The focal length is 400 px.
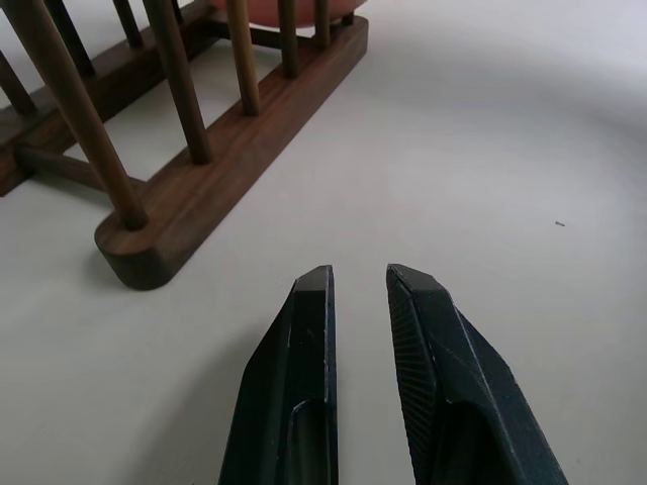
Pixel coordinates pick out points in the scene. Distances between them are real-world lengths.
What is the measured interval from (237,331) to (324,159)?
0.092m

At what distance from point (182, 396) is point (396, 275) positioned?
2.75 inches

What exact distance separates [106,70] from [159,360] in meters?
0.162

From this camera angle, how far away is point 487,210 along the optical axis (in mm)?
158

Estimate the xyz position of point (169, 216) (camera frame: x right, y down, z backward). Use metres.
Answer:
(-0.051, -0.009, -0.132)

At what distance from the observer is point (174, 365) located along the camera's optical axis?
0.117 m

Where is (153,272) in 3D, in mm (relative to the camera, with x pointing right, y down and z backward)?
(-56, 9, -130)

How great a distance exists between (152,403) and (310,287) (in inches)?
2.50

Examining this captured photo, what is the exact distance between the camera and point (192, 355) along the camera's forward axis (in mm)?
119

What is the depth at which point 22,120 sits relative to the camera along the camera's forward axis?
0.564 feet

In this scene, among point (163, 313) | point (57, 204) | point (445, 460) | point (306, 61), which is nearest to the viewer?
point (445, 460)

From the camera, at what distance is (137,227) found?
0.418ft

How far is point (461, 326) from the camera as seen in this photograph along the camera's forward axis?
0.071 m

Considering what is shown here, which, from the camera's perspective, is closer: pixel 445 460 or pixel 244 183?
pixel 445 460

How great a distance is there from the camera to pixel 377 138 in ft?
0.627

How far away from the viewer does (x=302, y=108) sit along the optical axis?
194 millimetres

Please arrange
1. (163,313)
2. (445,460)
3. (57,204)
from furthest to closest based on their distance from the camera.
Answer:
(57,204), (163,313), (445,460)

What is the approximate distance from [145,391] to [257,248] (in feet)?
0.196

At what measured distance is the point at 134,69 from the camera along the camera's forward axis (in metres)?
0.211

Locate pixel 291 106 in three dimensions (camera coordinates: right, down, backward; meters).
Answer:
(-0.015, -0.064, -0.184)

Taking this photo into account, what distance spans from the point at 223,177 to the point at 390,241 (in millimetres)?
67

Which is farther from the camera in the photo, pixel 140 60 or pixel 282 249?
pixel 140 60
